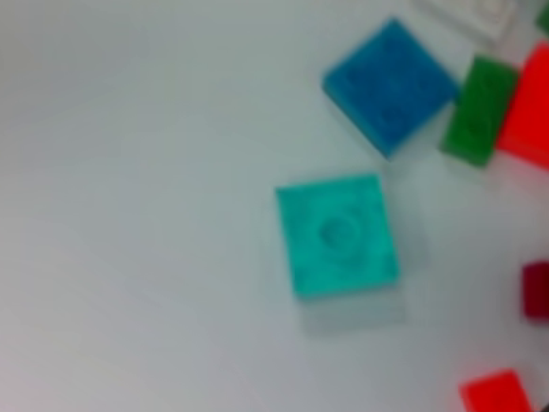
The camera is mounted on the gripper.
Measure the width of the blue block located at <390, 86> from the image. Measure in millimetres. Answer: Probably around 30 millimetres.
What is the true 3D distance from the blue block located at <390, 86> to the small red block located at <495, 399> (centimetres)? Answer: They're about 9 centimetres apart.
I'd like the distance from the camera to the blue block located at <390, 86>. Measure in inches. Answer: Maybe 9 inches.
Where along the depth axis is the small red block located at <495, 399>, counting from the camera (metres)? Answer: Somewhere near 0.21 metres.
